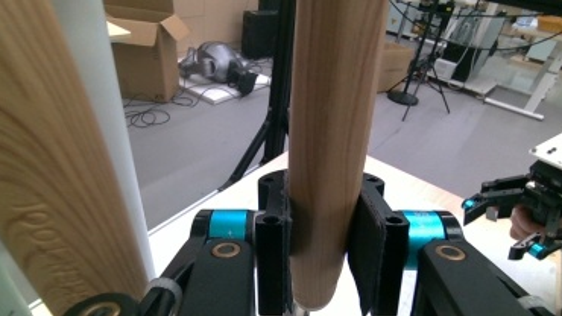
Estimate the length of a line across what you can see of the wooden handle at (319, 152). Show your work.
Real size: about 1.8 cm
Endpoints: (291, 151), (365, 156)
Size in the image = sqrt((365 - 291)^2 + (156 - 151)^2) = 74 px
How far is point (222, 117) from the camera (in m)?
2.261
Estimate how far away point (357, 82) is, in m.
0.071
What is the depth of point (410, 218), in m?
0.082
